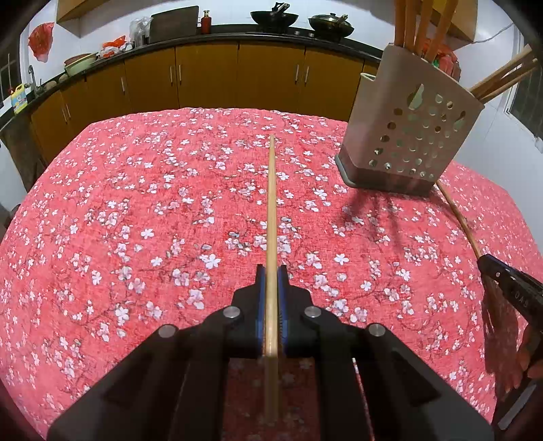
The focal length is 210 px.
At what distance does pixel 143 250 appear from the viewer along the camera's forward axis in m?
0.13

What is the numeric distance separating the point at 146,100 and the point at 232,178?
1.39 m

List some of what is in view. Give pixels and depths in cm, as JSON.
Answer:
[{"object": "wooden chopstick", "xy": [271, 203], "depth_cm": 15.0}, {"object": "beige perforated utensil holder", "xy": [407, 135], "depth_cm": 14.8}]

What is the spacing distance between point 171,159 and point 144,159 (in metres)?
0.04

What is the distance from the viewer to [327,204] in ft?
0.59

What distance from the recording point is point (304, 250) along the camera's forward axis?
0.15 metres

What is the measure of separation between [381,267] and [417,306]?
45mm

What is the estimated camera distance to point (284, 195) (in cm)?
18.0

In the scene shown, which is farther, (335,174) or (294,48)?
(294,48)

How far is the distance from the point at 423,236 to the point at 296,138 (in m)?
0.19

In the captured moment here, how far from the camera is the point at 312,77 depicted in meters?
1.02

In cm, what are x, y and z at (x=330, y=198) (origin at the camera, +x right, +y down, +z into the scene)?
(5.4, -2.1, 18.4)

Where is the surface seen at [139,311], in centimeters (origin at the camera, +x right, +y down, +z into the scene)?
(-8.3, 5.7, 10.4)

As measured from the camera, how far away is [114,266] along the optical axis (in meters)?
0.12

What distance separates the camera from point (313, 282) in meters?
0.13

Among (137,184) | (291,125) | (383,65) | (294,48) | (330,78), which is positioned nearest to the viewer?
(383,65)

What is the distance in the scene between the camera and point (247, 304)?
7.8 centimetres

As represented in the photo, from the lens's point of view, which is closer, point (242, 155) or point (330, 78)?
point (242, 155)
